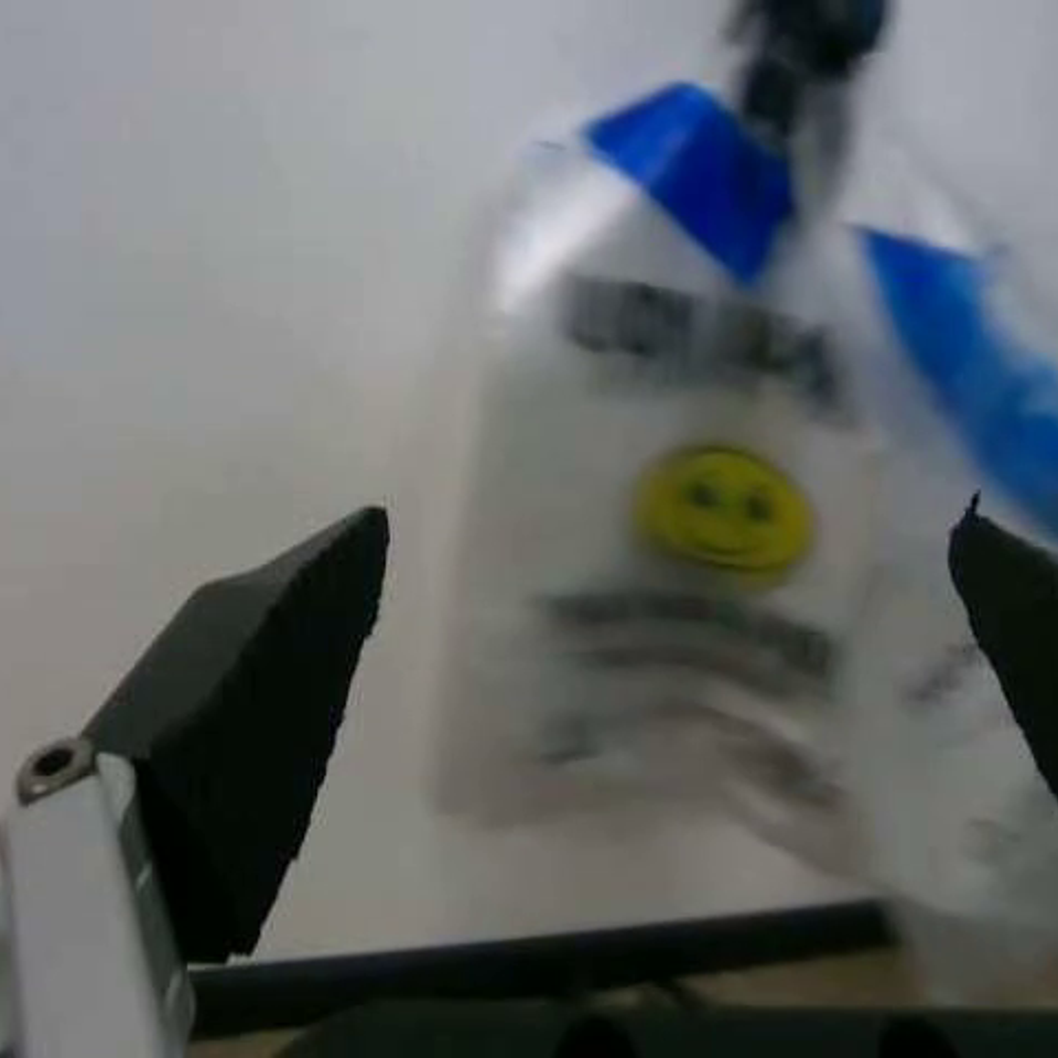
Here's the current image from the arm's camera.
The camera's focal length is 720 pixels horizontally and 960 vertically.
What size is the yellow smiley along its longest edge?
Roughly 11.6 centimetres at its longest.
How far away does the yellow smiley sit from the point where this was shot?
46.2 centimetres or so.
